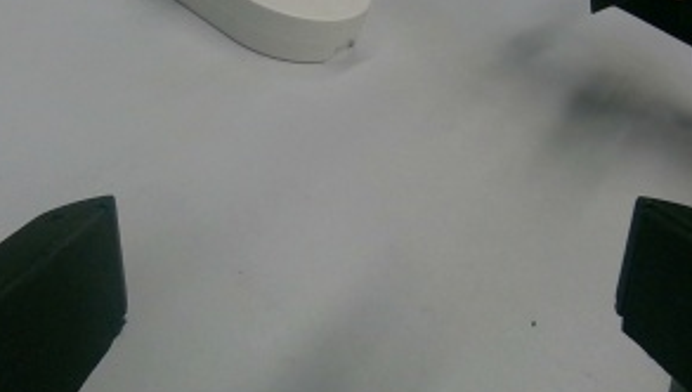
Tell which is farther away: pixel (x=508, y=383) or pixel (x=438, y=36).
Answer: Pixel (x=438, y=36)
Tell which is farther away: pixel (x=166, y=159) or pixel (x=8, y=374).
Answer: Pixel (x=166, y=159)
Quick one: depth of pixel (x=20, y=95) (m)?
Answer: 0.224 meters
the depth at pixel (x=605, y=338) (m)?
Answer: 0.238 meters
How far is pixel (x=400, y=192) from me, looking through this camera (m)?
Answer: 0.259 meters
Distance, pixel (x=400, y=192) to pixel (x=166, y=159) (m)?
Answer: 0.113 meters
